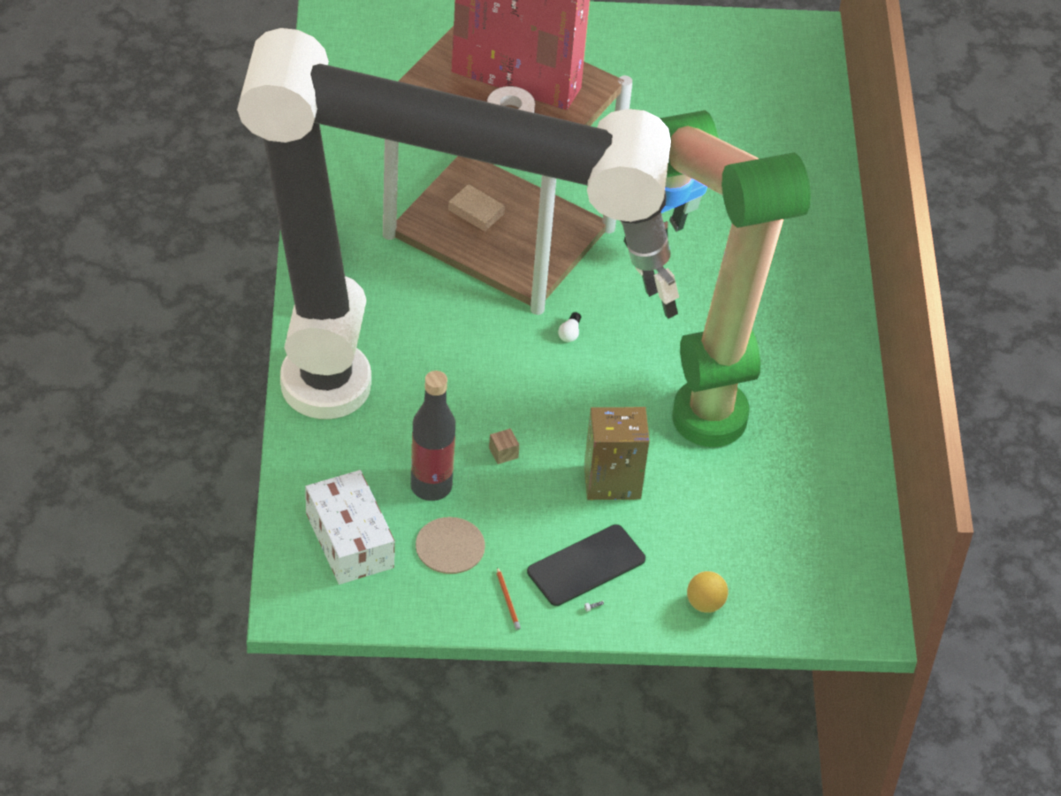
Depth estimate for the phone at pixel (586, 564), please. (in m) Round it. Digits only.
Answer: 3.7
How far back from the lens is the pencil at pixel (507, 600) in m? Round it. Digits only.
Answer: 3.6
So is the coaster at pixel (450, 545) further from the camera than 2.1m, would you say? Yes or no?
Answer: Yes
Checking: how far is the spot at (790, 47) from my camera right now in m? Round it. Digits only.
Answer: 4.4
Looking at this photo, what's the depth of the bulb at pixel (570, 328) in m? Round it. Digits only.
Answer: 3.9
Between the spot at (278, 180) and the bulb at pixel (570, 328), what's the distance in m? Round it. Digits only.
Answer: 0.6
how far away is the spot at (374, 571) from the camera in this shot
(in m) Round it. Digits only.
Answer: 3.6
